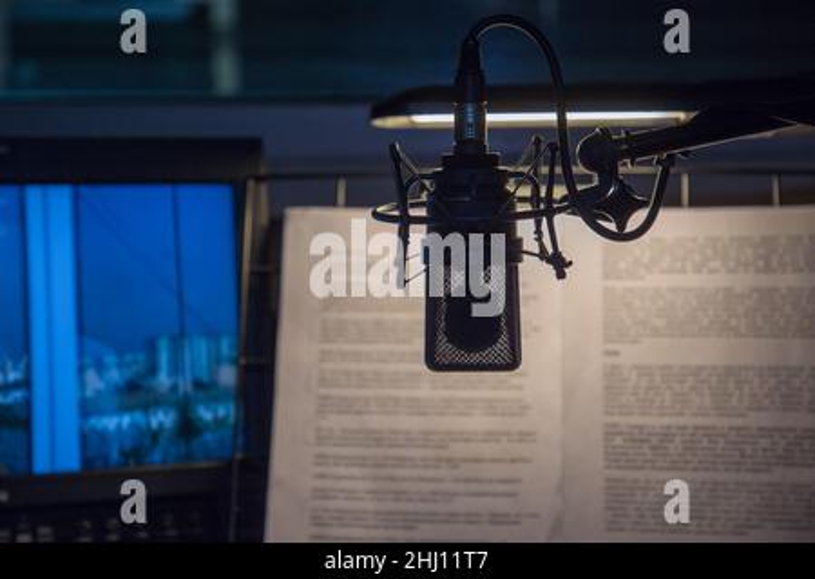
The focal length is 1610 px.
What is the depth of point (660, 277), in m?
1.212
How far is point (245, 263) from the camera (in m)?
1.274
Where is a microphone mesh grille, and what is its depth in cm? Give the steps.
Pixel: (473, 332)
Endpoints: (430, 368), (517, 286)
Size in pixels = √((517 - 430)² + (368 - 286)²) = 120 px
Real size ≈ 6.6 cm
Distance = focal length · real size / size in pixels = 1610 · 6.6 / 120 = 88.5 cm
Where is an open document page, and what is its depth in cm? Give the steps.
Pixel: (404, 411)
Endpoints: (281, 306), (549, 534)
Size in pixels = √((549 - 281)² + (534 - 306)²) = 352 px
Real size ≈ 26.6 cm
Distance = focal length · real size / size in pixels = 1610 · 26.6 / 352 = 121.7 cm
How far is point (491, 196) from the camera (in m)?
0.847
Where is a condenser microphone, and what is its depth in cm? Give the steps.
Pixel: (471, 245)
Endpoints: (471, 38), (471, 368)
Size in pixels = 368 - 38 = 330 px
Real size ≈ 18.0 cm
Distance = focal length · real size / size in pixels = 1610 · 18.0 / 330 = 87.8 cm
